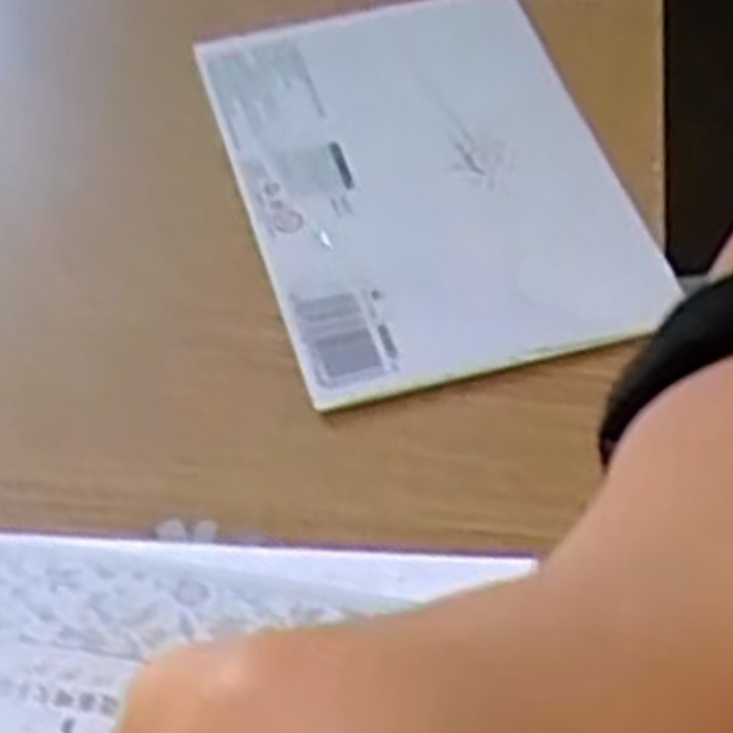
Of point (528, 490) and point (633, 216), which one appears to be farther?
point (633, 216)

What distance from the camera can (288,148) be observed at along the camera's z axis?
0.470 metres

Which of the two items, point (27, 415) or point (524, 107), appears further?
point (524, 107)

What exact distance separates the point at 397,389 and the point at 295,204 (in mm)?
87

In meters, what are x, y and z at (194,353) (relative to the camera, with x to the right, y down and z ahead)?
(-0.054, -0.004, 0.417)

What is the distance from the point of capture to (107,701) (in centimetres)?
32.3

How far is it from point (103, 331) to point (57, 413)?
0.117 ft

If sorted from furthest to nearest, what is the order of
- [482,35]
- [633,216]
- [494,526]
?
[482,35], [633,216], [494,526]

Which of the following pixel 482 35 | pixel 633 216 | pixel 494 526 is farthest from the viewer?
pixel 482 35

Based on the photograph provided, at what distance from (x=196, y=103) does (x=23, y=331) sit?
0.394 feet

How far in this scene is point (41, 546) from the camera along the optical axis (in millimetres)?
352

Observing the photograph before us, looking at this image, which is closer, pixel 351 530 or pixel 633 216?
pixel 351 530

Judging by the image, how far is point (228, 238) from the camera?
1.469 ft

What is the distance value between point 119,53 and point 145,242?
0.346 feet

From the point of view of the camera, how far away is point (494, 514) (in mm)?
380

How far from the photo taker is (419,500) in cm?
38.2

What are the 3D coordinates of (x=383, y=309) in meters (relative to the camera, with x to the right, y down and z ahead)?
(0.006, -0.018, 0.425)

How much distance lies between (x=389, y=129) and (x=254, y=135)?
48 mm

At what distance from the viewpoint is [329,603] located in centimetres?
34.0

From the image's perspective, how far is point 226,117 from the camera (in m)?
0.486

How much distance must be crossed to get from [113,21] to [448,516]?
259 mm

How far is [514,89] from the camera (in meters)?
0.478

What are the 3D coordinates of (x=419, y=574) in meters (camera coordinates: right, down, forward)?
(0.014, 0.055, 0.350)
